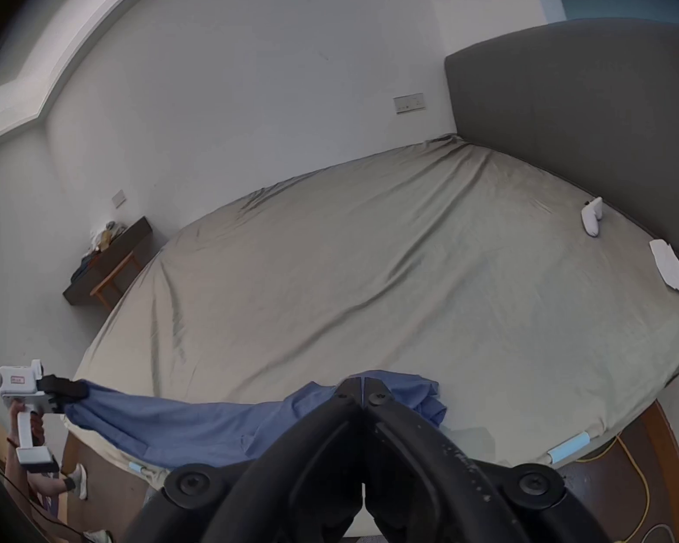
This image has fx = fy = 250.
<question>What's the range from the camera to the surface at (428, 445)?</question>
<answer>2.1 inches, roughly.</answer>
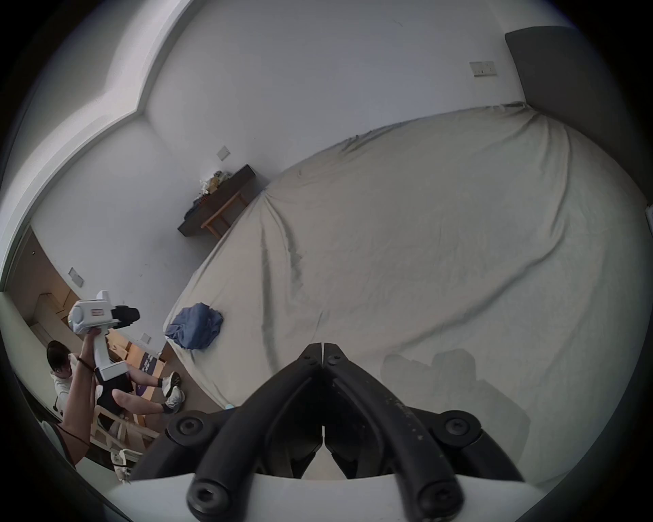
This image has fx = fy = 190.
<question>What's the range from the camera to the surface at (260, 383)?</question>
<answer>11.1 inches, roughly.</answer>
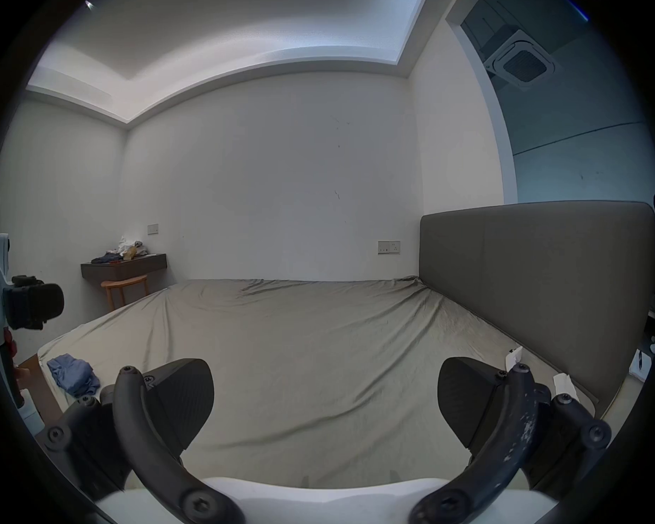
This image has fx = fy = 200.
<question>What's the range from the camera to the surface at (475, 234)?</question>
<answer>29.8 inches, roughly.</answer>
